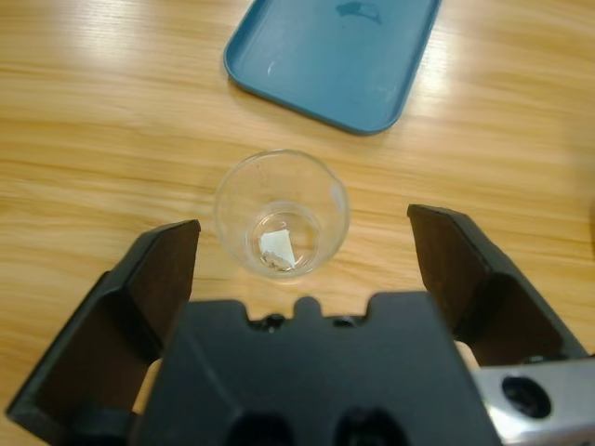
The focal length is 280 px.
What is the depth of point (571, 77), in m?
0.283
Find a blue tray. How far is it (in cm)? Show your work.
Location: (337, 60)
Opposite edges: (226, 66), (416, 66)
Span in the image = 416 - 226 = 190 px
Actual span ≈ 18.3 cm
Distance from the camera = focal length × actual span / span in the image = 280 × 18.3 / 190 = 27.0 cm
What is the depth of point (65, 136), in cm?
24.2
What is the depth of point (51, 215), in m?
0.226
